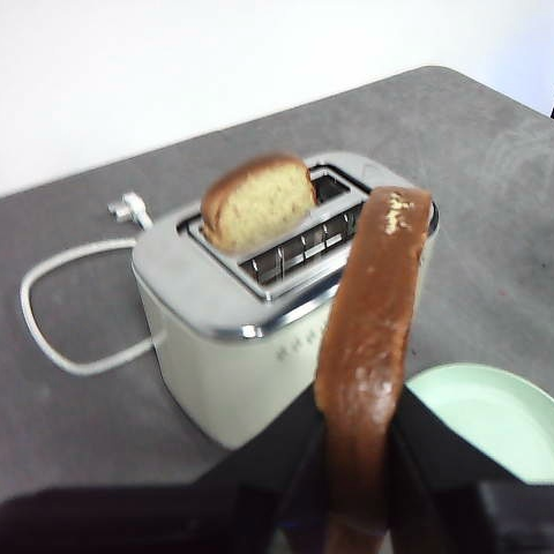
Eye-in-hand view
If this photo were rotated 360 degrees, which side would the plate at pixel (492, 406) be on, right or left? Right.
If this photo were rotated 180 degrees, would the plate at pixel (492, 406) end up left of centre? Yes.
